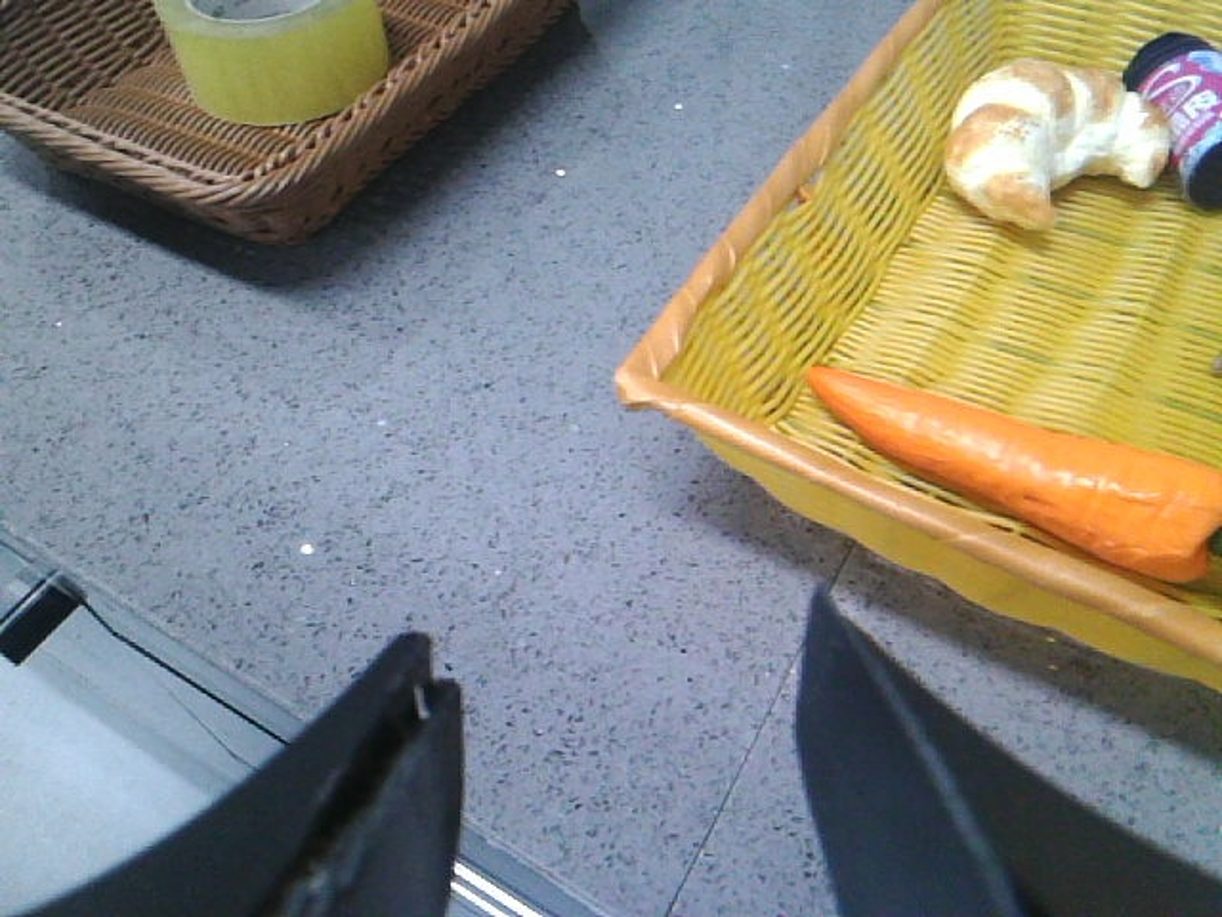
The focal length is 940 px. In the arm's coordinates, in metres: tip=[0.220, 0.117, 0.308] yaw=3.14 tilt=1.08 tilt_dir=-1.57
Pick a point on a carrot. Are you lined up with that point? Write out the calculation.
Carrot: at (1022, 465)
Spot straight below the gripper: below the picture
Offset right in the picture ≈ 0.130 m
Offset up in the picture ≈ 0.143 m
Picture right, in the arm's axes = (cos(yaw), sin(yaw)) = (cos(3.14), sin(3.14)) = (-1.000, 0.002)
Picture up, in the arm's axes = (-sin(yaw), cos(yaw)) = (-0.002, -1.000)
Move = offset right × picture right + offset up × picture up = 0.130 × (-1.000, 0.002) + 0.143 × (-0.002, -1.000) = (-0.130, -0.143) m
Goal = tip + move = (0.220, 0.117) + (-0.130, -0.143) = (0.090, -0.026) m
Distance to move = √((-0.130)² + (-0.143)²) = 0.193 m
Lined up (within 0.02 m)? 0.193 ≥ 0.02, so no
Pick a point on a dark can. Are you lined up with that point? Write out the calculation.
Dark can: at (1194, 106)
Spot straight below the gripper: below the picture
Offset right in the picture ≈ 0.259 m
Offset up in the picture ≈ 0.335 m
Picture right, in the arm's axes = (cos(yaw), sin(yaw)) = (cos(3.14), sin(3.14)) = (-1.000, 0.002)
Picture up, in the arm's axes = (-sin(yaw), cos(yaw)) = (-0.002, -1.000)
Move = offset right × picture right + offset up × picture up = 0.259 × (-1.000, 0.002) + 0.335 × (-0.002, -1.000) = (-0.260, -0.334) m
Goal = tip + move = (0.220, 0.117) + (-0.260, -0.334) = (-0.040, -0.217) m
Distance to move = √((-0.260)² + (-0.334)²) = 0.423 m
Lined up (within 0.02 m)? 0.423 ≥ 0.02, so no
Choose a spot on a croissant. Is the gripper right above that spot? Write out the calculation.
Croissant: at (1041, 125)
Spot straight below the gripper: below the picture
Offset right in the picture ≈ 0.186 m
Offset up in the picture ≈ 0.322 m
Picture right, in the arm's axes = (cos(yaw), sin(yaw)) = (cos(3.14), sin(3.14)) = (-1.000, 0.002)
Picture up, in the arm's axes = (-sin(yaw), cos(yaw)) = (-0.002, -1.000)
Move = offset right × picture right + offset up × picture up = 0.186 × (-1.000, 0.002) + 0.322 × (-0.002, -1.000) = (-0.187, -0.322) m
Goal = tip + move = (0.220, 0.117) + (-0.187, -0.322) = (0.033, -0.205) m
Distance to move = √((-0.187)² + (-0.322)²) = 0.372 m
Lined up (within 0.02 m)? 0.372 ≥ 0.02, so no
